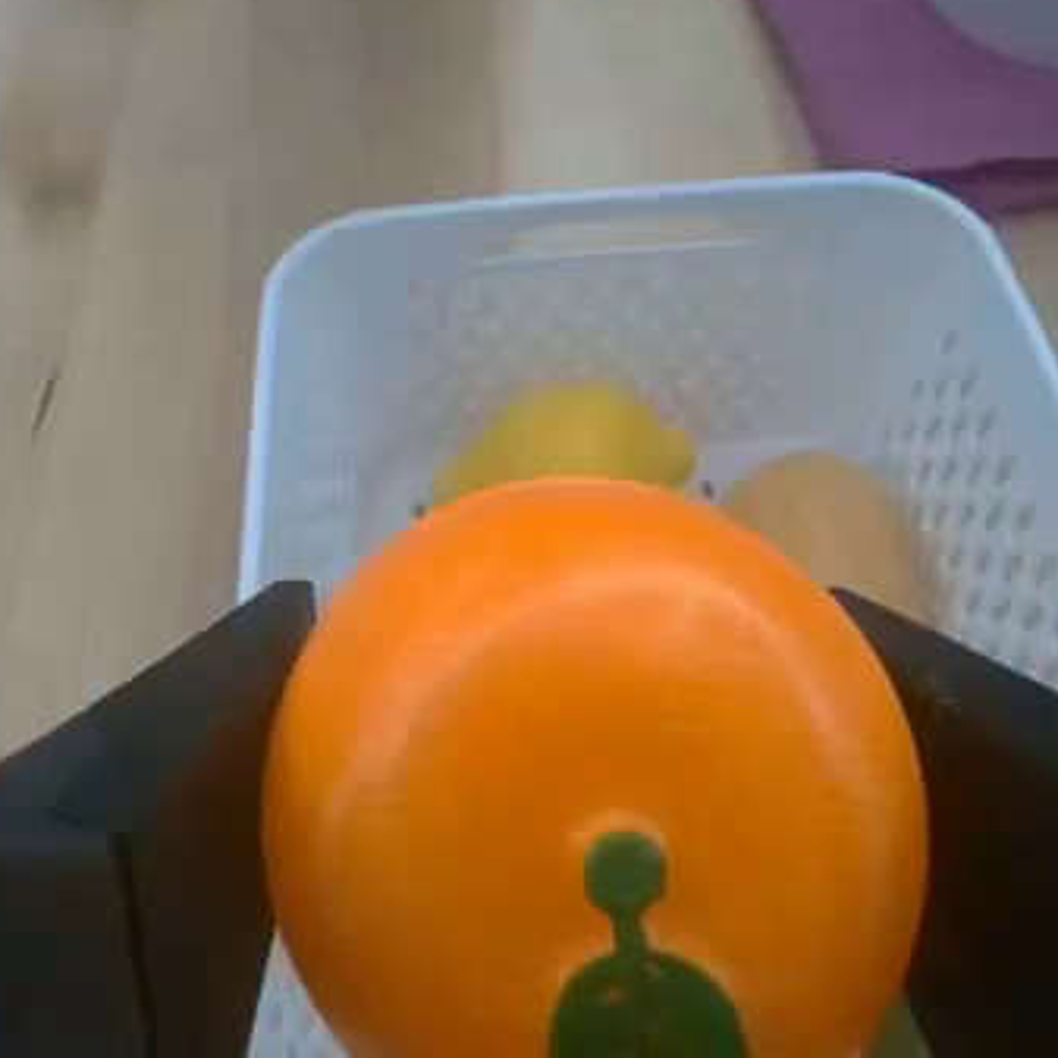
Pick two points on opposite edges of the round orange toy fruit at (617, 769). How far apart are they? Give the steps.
True size ≈ 4.8 cm
Endpoints: (268, 769), (918, 769)
Size in the image = 918 - 268 = 650 px
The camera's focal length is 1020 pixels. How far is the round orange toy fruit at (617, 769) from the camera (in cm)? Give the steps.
Distance = focal length × true size / size in the image = 1020 × 4.8 / 650 = 7.5 cm
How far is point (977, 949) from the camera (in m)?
0.075
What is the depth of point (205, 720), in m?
0.076
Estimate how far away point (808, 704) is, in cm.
7.0
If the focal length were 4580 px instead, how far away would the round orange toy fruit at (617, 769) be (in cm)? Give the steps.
Distance = focal length × true size / size in the image = 4580 × 4.8 / 650 = 33.8 cm
